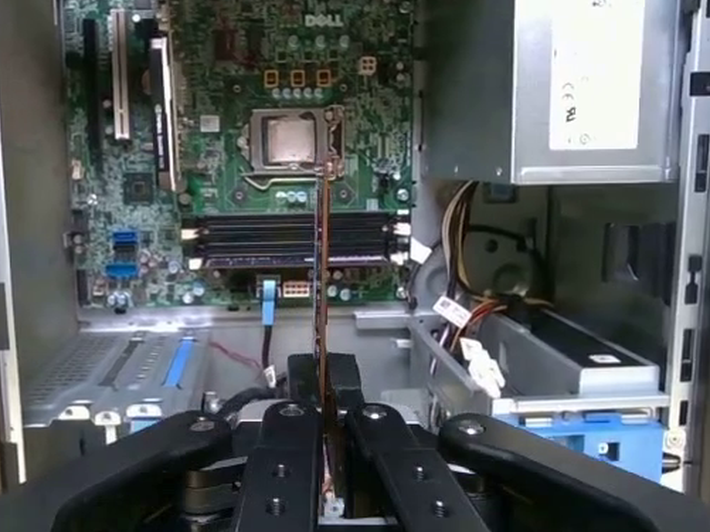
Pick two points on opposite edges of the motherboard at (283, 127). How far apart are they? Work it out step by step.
True size: about 24.3 cm
Endpoints: (69, 133), (410, 125)
Apparent size = sqrt((410 - 69)^2 + (133 - 125)^2) = 341 px
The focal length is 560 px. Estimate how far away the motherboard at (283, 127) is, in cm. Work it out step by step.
Depth = focal length * true size / apparent size = 560 * 24.3 / 341 = 39.9 cm
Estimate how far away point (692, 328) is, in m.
0.268
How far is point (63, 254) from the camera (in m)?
0.382
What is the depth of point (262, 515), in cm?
8.2
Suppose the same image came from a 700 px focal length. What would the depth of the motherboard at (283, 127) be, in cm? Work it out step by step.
Depth = focal length * true size / apparent size = 700 * 24.3 / 341 = 49.9 cm
